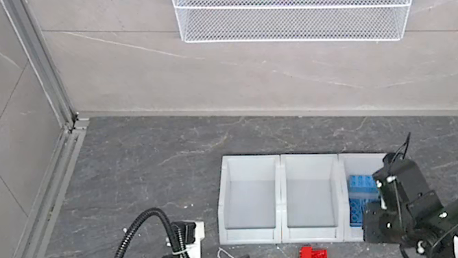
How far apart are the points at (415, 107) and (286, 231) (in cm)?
51.9
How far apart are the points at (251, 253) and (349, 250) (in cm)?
19.5
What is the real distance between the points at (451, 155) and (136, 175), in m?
0.722
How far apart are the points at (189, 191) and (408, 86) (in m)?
0.579
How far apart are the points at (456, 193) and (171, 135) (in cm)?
66.6
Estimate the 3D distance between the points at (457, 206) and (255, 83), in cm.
66.2
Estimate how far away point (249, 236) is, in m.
0.974
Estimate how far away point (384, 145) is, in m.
1.176
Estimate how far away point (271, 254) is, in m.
0.990
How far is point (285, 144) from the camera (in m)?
1.177
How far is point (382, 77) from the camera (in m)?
1.197
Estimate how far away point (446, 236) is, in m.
0.611
